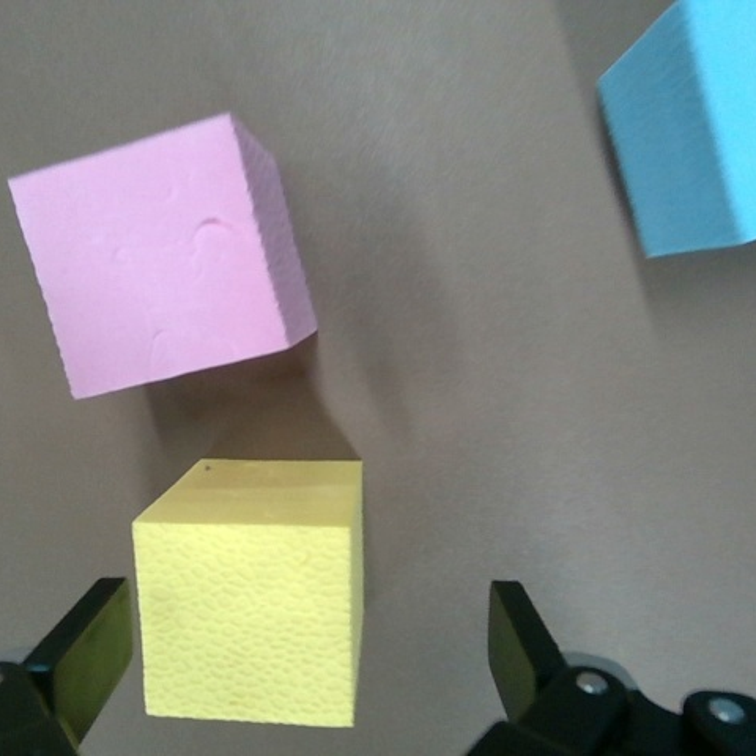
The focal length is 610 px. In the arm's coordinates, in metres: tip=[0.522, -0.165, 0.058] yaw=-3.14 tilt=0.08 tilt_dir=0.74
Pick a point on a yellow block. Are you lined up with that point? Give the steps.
Yellow block: pixel (251, 575)
Going straight down, the gripper lands at: (311, 609)
Error right in the image ~ -0.017 m
Error up in the image ~ 0.009 m
Image right, in the arm's axes = (cos(yaw), sin(yaw)) = (cos(-3.14), sin(-3.14)) = (-1.000, -0.002)
Image up, in the arm's axes = (-sin(yaw), cos(yaw)) = (0.002, -1.000)
Move = error right * image right + error up * image up = -0.017 * (-1.000, -0.002) + 0.009 * (0.002, -1.000) = (0.017, -0.009) m
Target = tip + move = (0.522, -0.165) + (0.017, -0.009) = (0.539, -0.174) m
Length of the move = sqrt(0.017**2 + (-0.009)**2) = 0.019 m
Lined up (within 0.02 m)? 0.019 < 0.02, so yes
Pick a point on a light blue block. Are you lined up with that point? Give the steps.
Light blue block: pixel (726, 101)
Going straight down, the gripper lands at: (311, 609)
Error right in the image ~ 0.102 m
Error up in the image ~ 0.129 m
Image right, in the arm's axes = (cos(yaw), sin(yaw)) = (cos(-3.14), sin(-3.14)) = (-1.000, -0.002)
Image up, in the arm's axes = (-sin(yaw), cos(yaw)) = (0.002, -1.000)
Move = error right * image right + error up * image up = 0.102 * (-1.000, -0.002) + 0.129 * (0.002, -1.000) = (-0.102, -0.129) m
Target = tip + move = (0.522, -0.165) + (-0.102, -0.129) = (0.420, -0.294) m
Length of the move = sqrt((-0.102)**2 + (-0.129)**2) = 0.164 m
Lined up (within 0.02 m)? 0.164 >= 0.02, so no
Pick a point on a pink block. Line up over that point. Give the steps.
Pink block: pixel (159, 237)
Going straight down, the gripper lands at: (311, 609)
Error right in the image ~ -0.037 m
Error up in the image ~ 0.100 m
Image right, in the arm's axes = (cos(yaw), sin(yaw)) = (cos(-3.14), sin(-3.14)) = (-1.000, -0.002)
Image up, in the arm's axes = (-sin(yaw), cos(yaw)) = (0.002, -1.000)
Move = error right * image right + error up * image up = -0.037 * (-1.000, -0.002) + 0.100 * (0.002, -1.000) = (0.037, -0.100) m
Target = tip + move = (0.522, -0.165) + (0.037, -0.100) = (0.559, -0.265) m
Length of the move = sqrt(0.037**2 + (-0.100)**2) = 0.107 m
Lined up to begin with (within 0.02 m)? 0.107 >= 0.02, so no
